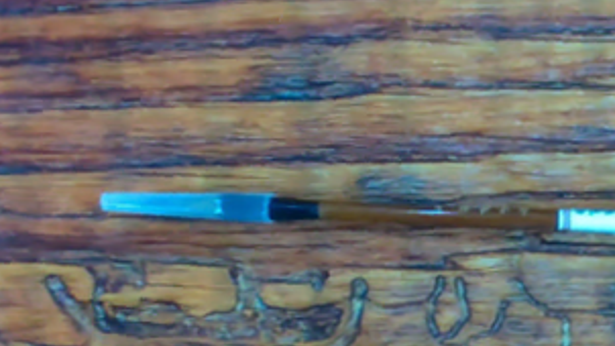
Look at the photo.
distance the point at 363,125 to the brush near 392,216: 40mm
spatial distance the point at 485,277 to the point at 78,190: 175mm
3D dist the point at 518,210 to the point at 337,212: 74mm
Euclidean distance the point at 119,100 to the point at 355,51: 102mm
